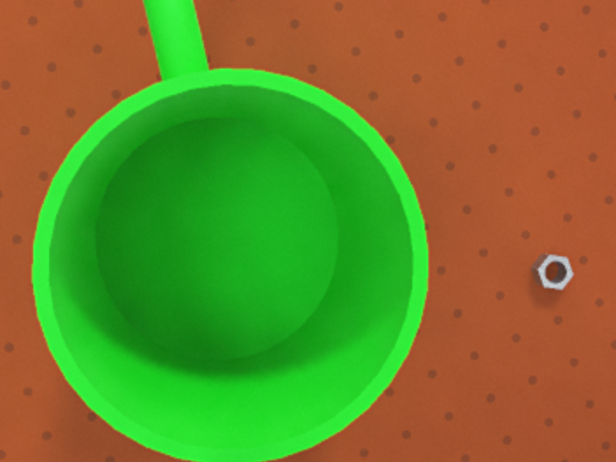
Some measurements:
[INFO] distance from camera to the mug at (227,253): 21.3 centimetres.
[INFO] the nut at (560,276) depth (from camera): 23.2 centimetres.
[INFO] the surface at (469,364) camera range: 23.1 centimetres.
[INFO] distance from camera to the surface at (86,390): 13.9 centimetres.
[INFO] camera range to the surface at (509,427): 23.5 centimetres.
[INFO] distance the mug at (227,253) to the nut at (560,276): 10.1 centimetres.
